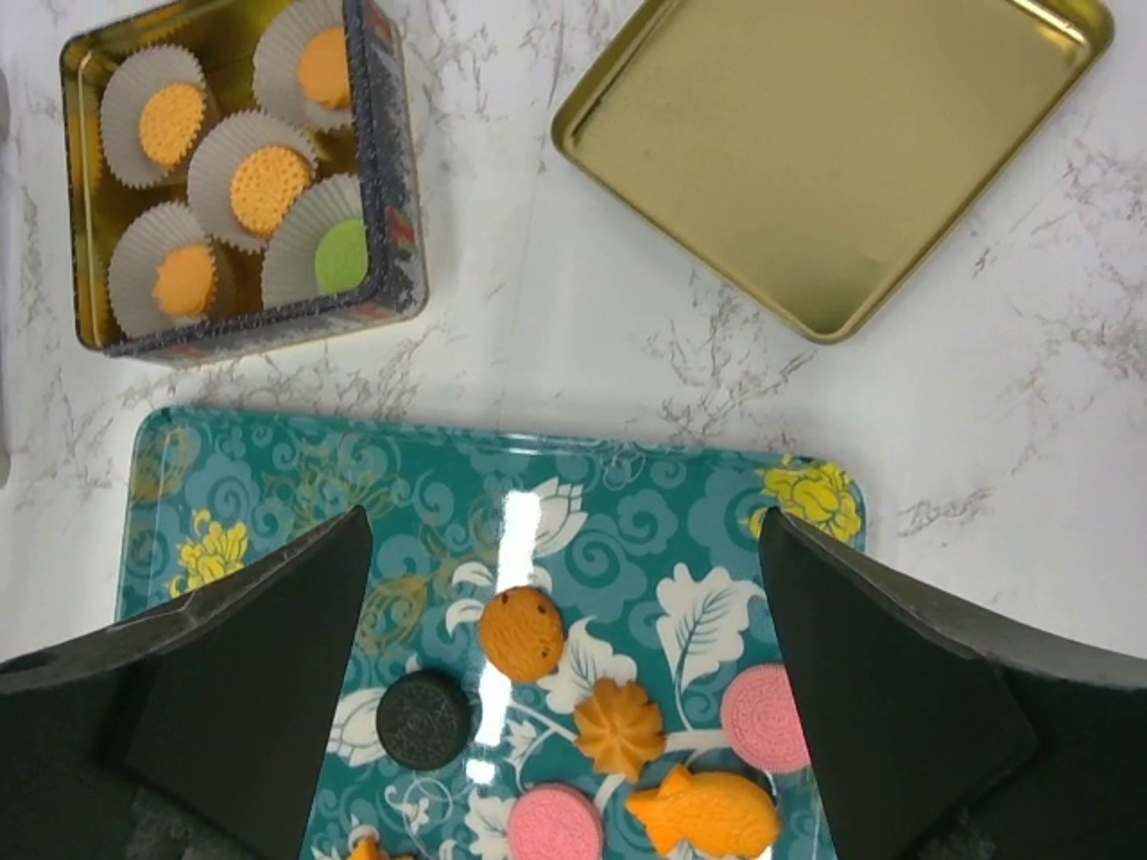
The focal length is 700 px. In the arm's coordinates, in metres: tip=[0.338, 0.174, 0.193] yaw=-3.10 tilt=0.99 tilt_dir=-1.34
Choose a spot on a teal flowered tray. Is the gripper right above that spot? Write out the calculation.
Teal flowered tray: pixel (642, 541)
Going straight down, the gripper lands at: (668, 513)
Error right in the image ≈ -0.012 m
Error up in the image ≈ -0.013 m
Image right, in the arm's axes = (cos(yaw), sin(yaw)) = (cos(-3.10), sin(-3.10)) = (-0.999, -0.042)
Image up, in the arm's axes = (-sin(yaw), cos(yaw)) = (0.042, -0.999)
Move = error right × image right + error up × image up = -0.012 × (-0.999, -0.042) + (-0.013) × (0.042, -0.999) = (0.011, 0.013) m
Target = tip + move = (0.338, 0.174) + (0.011, 0.013) = (0.349, 0.187) m
Length of the move = √(0.011² + 0.013²) = 0.017 m
Lined up (within 0.02 m)? 0.017 < 0.02, so yes
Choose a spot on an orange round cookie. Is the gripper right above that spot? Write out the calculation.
Orange round cookie: pixel (520, 627)
Going straight down, the gripper lands at: (668, 513)
Error right in the image ≈ -0.067 m
Error up in the image ≈ -0.052 m
Image right, in the arm's axes = (cos(yaw), sin(yaw)) = (cos(-3.10), sin(-3.10)) = (-0.999, -0.042)
Image up, in the arm's axes = (-sin(yaw), cos(yaw)) = (0.042, -0.999)
Move = error right × image right + error up × image up = -0.067 × (-0.999, -0.042) + (-0.052) × (0.042, -0.999) = (0.065, 0.055) m
Target = tip + move = (0.338, 0.174) + (0.065, 0.055) = (0.403, 0.229) m
Length of the move = √(0.065² + 0.055²) = 0.085 m
Lined up (within 0.02 m)? 0.085 ≥ 0.02, so no
